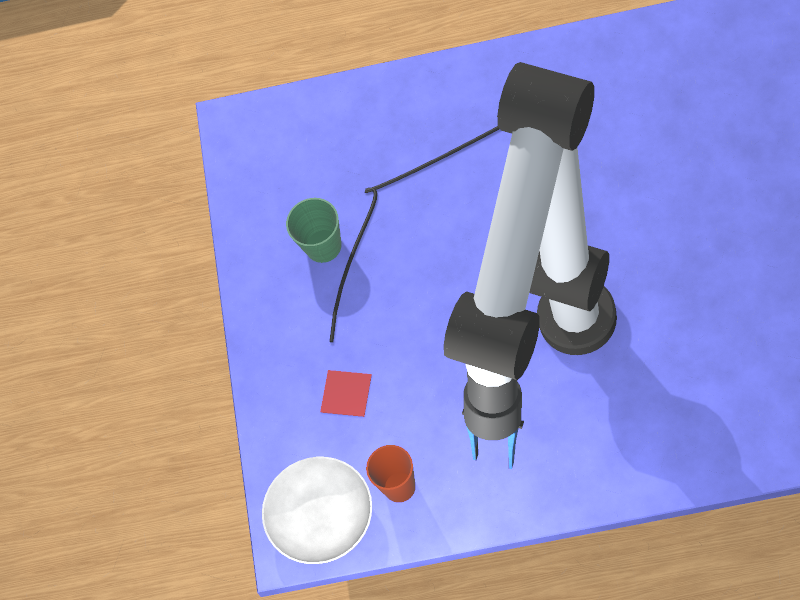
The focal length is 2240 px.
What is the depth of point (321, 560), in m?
3.395
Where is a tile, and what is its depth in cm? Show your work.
Location: (346, 393)
Edge pixels: (324, 391), (367, 395)
Apparent size = sqrt((367 - 324)^2 + (395 - 391)^2) = 43 px
True size ≈ 6.9 cm
Distance = focal length * true size / apparent size = 2240 * 6.9 / 43 = 359.4 cm
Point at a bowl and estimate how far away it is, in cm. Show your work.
Location: (317, 510)
Edge pixels: (262, 510), (371, 510)
Apparent size = 371 - 262 = 109 px
True size ≈ 16.8 cm
Distance = focal length * true size / apparent size = 2240 * 16.8 / 109 = 345.2 cm
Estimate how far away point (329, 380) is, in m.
3.537
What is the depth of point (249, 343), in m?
3.588
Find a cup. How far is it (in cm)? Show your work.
Location: (315, 229)
Edge pixels: (296, 204), (339, 251)
Apparent size = sqrt((339 - 296)^2 + (251 - 204)^2) = 64 px
True size ≈ 10.3 cm
Distance = focal length * true size / apparent size = 2240 * 10.3 / 64 = 360.5 cm
